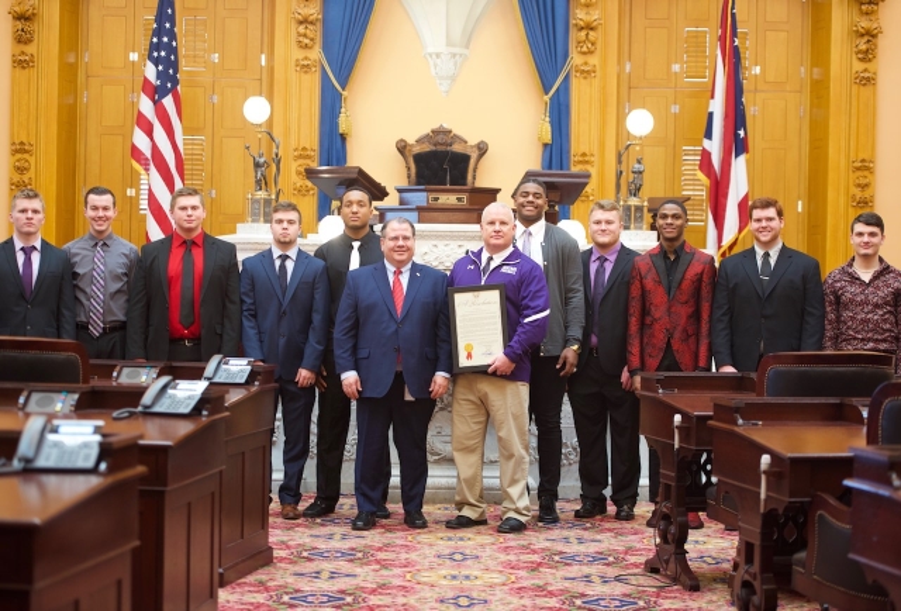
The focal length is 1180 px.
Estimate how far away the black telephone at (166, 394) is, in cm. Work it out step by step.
Edges: (112, 417), (208, 382)
Actual span across the line of sight ≈ 32.8 cm
Span in pixels = √((208 - 112)² + (417 - 382)²) = 102 px
Depth = focal length × actual span / span in pixels = 1180 × 32.8 / 102 = 379.5 cm
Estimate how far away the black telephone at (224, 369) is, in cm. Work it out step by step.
Edges: (205, 367), (250, 372)
Actual span across the line of sight ≈ 18.9 cm
Span in pixels = √((250 - 205)² + (372 - 367)²) = 45 px
Depth = focal length × actual span / span in pixels = 1180 × 18.9 / 45 = 495.6 cm
